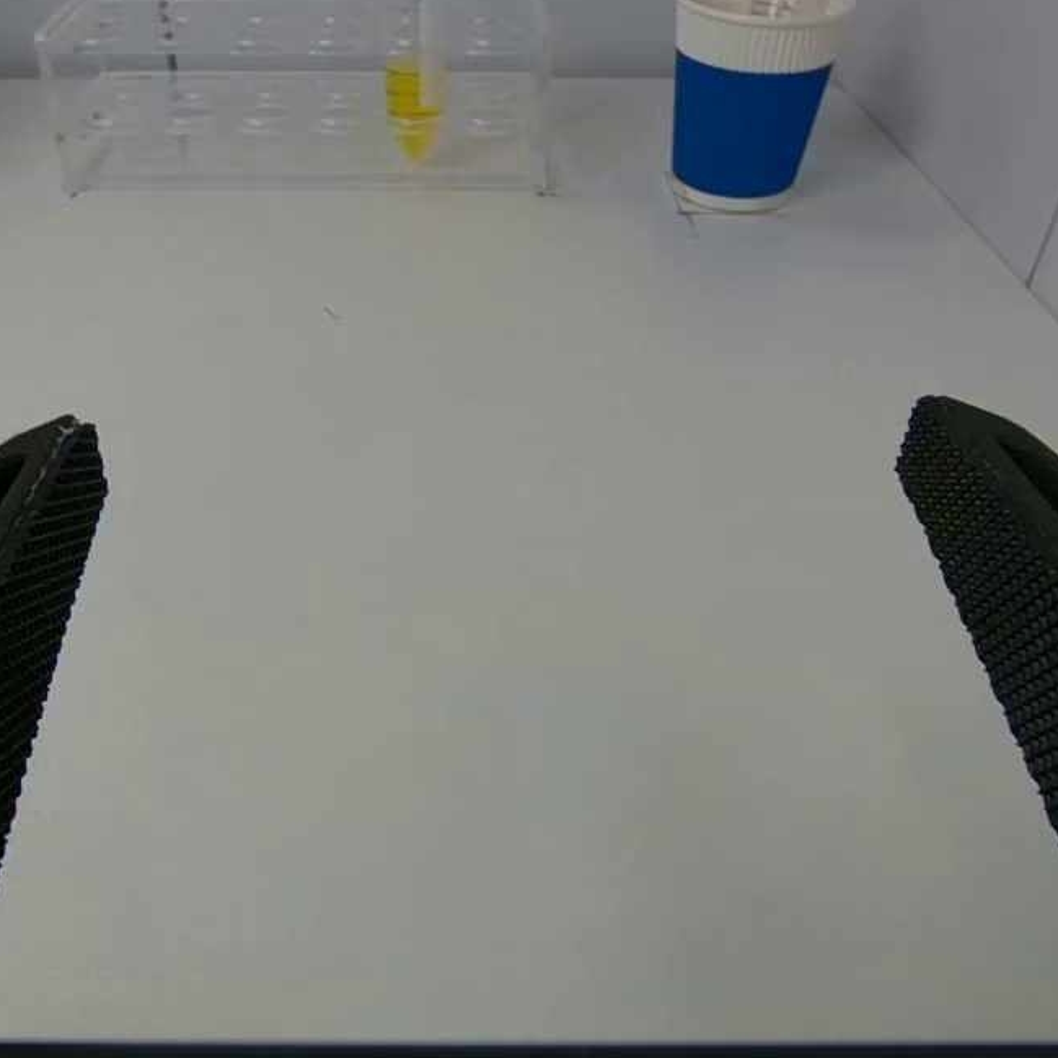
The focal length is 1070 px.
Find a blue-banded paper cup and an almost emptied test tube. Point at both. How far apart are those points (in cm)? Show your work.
Blue-banded paper cup: pixel (757, 61), depth ≈ 45.0 cm
Almost emptied test tube: pixel (416, 69), depth ≈ 49.3 cm
Difference in the image plane ≈ 14.6 cm
Depth difference = 49.3 - 45.0 = 4.3 cm
Straight-line distance = sqrt(difference in the image plane^2 + depth difference^2) = sqrt(14.6^2 + 4.3^2) = 15.2 cm
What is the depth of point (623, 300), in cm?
43.7
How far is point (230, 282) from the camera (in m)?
0.45
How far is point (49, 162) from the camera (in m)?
0.55
